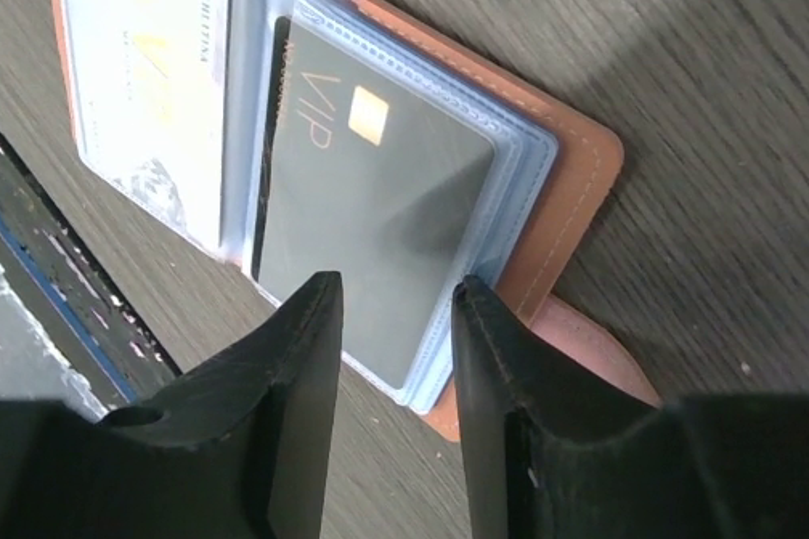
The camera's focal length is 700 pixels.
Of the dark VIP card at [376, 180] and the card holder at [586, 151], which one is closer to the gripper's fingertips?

the dark VIP card

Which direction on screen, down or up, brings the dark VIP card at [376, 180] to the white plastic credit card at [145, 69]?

up

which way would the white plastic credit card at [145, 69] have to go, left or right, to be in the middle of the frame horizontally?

right

